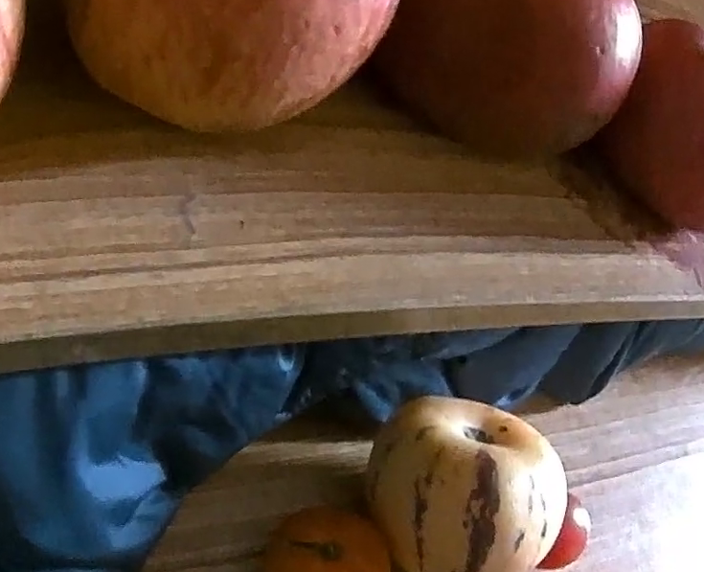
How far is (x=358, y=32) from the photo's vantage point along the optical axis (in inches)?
4.90

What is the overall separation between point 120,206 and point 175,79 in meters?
0.03

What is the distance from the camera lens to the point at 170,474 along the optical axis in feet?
0.49

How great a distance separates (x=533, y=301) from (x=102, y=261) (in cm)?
9.2

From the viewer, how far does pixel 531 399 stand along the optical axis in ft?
0.75

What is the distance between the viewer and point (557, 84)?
0.494 ft

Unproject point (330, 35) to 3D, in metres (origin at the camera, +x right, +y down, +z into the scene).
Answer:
(-0.003, -0.045, 0.121)

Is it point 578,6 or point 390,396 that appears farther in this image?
point 390,396

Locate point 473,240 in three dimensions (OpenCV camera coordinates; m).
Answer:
(0.027, -0.011, 0.158)

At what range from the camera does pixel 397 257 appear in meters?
0.15

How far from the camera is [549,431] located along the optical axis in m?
0.22

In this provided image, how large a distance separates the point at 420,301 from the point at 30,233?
0.08 metres

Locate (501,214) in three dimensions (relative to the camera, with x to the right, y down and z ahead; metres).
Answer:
(0.035, -0.018, 0.167)

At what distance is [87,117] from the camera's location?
13.6 cm

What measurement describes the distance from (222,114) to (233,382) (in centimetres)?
5.4

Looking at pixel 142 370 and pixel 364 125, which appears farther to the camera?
pixel 364 125

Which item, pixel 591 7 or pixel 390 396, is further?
pixel 390 396

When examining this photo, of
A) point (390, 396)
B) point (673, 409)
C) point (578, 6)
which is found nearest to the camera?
point (578, 6)

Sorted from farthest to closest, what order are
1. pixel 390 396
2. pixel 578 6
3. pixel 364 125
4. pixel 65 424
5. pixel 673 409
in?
pixel 673 409
pixel 390 396
pixel 364 125
pixel 578 6
pixel 65 424

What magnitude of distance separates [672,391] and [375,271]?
174 mm

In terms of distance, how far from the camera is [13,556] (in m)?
0.12

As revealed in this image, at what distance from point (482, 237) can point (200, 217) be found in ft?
0.21

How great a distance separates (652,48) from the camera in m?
0.17
